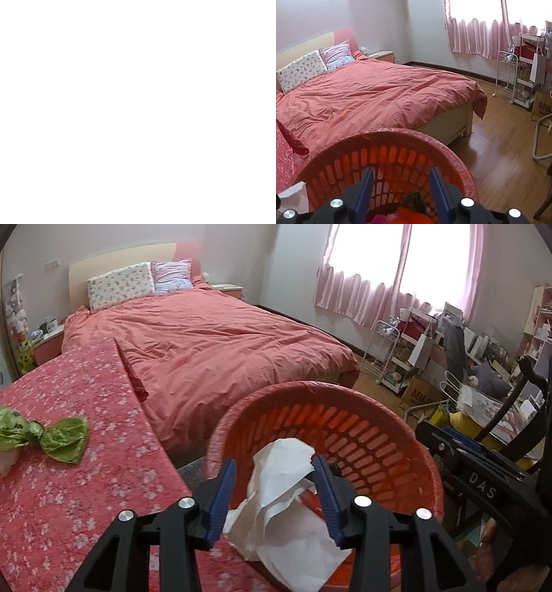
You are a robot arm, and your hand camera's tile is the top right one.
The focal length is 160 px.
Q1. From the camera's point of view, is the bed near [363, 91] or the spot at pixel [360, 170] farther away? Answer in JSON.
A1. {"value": "bed near [363, 91]"}

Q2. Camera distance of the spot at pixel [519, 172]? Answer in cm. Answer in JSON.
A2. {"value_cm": 91.8}

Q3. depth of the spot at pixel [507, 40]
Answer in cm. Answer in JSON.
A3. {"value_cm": 165.0}

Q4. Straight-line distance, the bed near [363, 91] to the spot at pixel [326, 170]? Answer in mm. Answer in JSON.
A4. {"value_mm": 958}

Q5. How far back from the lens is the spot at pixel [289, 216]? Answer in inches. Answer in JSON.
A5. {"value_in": 2.0}

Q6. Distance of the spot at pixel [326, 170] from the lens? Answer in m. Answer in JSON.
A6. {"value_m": 0.261}

